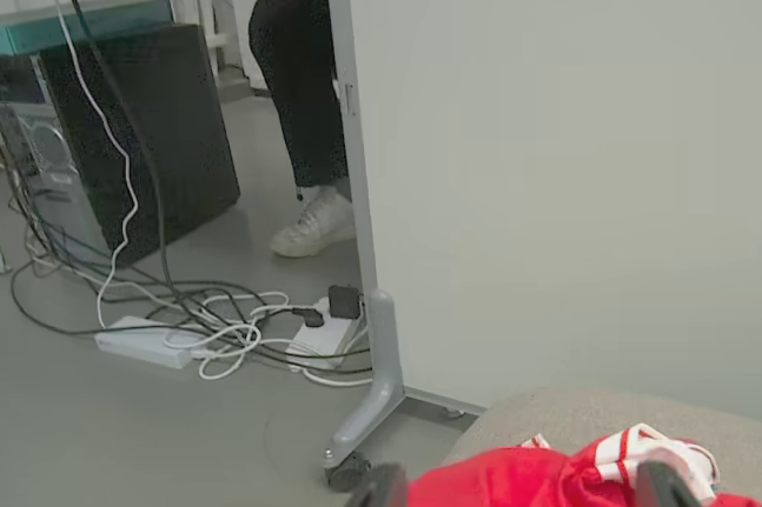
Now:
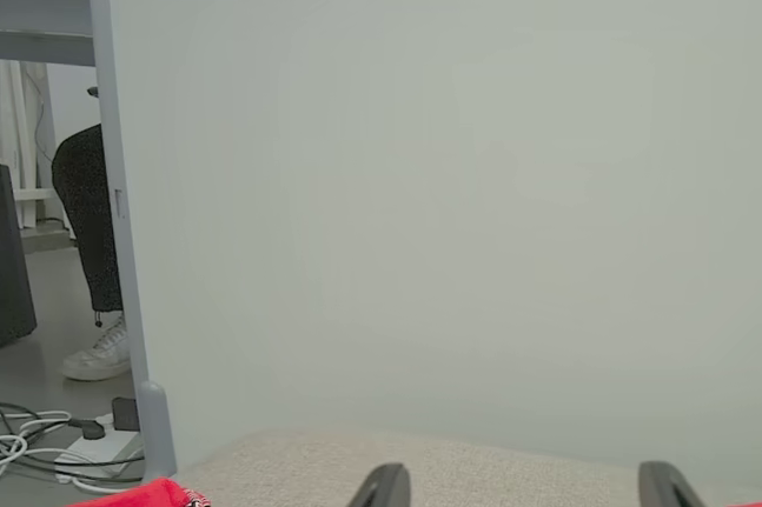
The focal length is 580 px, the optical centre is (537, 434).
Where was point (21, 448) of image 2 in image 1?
[256, 337]
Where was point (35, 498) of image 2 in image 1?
[274, 387]
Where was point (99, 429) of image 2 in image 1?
[318, 317]
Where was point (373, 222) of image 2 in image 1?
[634, 124]
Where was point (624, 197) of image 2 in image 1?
out of view
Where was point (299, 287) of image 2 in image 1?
[539, 199]
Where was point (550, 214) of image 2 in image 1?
out of view
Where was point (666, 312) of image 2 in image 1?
out of view
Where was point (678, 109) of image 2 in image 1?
out of view
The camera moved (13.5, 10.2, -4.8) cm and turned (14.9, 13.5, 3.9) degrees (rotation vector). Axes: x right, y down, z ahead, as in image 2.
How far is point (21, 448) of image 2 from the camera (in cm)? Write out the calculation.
Same point in image 1: (256, 337)
Lens distortion: too large to triangulate
Depth ≈ 104.8 cm
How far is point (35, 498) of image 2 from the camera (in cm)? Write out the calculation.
Same point in image 1: (274, 387)
Lens distortion: too large to triangulate
Depth ≈ 94.4 cm
